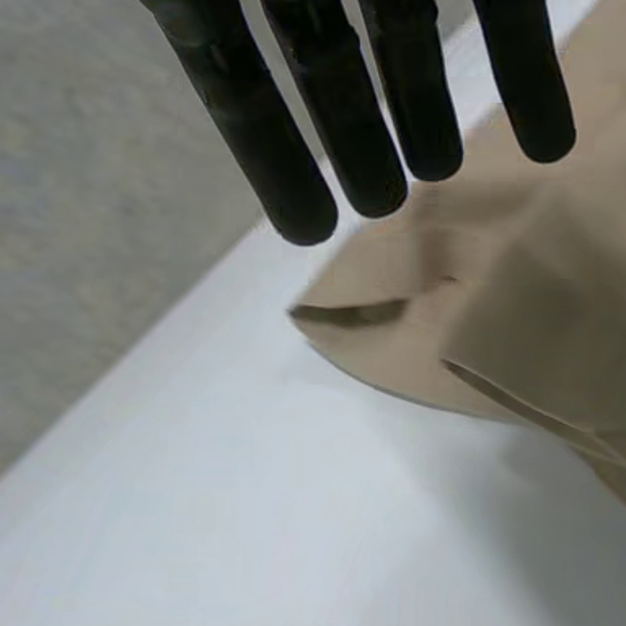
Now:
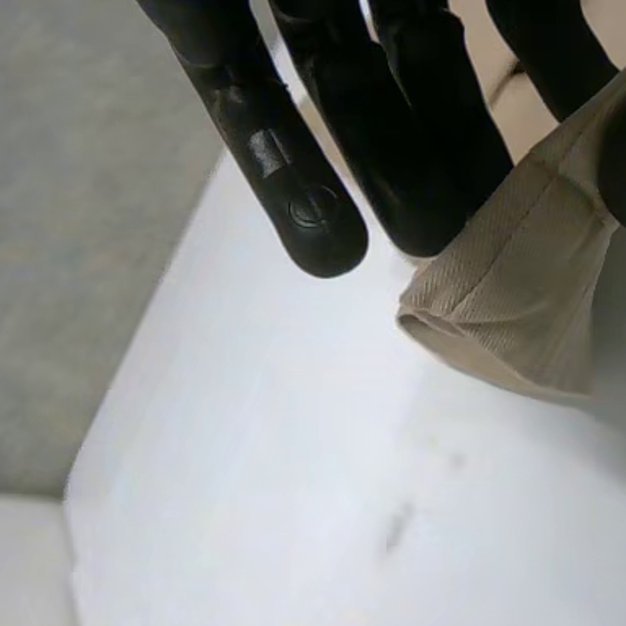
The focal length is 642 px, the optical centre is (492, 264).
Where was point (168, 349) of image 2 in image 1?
[116, 415]
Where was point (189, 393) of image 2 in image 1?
[109, 481]
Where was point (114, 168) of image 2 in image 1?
[145, 201]
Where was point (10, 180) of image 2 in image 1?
[32, 181]
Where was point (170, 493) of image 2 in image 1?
[24, 610]
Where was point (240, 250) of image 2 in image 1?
[234, 327]
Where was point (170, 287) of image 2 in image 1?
[152, 343]
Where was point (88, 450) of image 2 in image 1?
out of view
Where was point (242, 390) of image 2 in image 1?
[160, 505]
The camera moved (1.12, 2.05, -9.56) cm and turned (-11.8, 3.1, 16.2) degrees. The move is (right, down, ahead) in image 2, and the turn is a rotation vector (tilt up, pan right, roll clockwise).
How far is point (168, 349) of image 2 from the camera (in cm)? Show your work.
Same point in image 1: (116, 415)
Lens distortion: small
Without the rotation = (116, 415) rotated by (11.8, -3.1, -16.2) degrees = (125, 386)
Disparity in x = 125 - 168 = -43 px
Pixels from centre = 125 - 492 = -367 px
Depth = (focal length × move right - pixels from centre × move ahead) / disparity = (642 × 1.12 - (-367) × (-9.56)) / (-43) = (719.04 - 3508.52) / (-43) = -2789.48 / (-43) = 64.9 cm
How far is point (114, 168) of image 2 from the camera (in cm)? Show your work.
Same point in image 1: (145, 201)
Lens distortion: small
Without the rotation = (145, 201) rotated by (11.8, -3.1, -16.2) degrees = (66, 173)
Disparity in x = 66 - 114 = -48 px
Pixels from centre = 66 - 492 = -426 px
Depth = (focal length × move right - pixels from centre × move ahead) / disparity = (642 × 1.12 - (-426) × (-9.56)) / (-48) = (719.04 - 4072.56) / (-48) = -3353.52 / (-48) = 69.9 cm
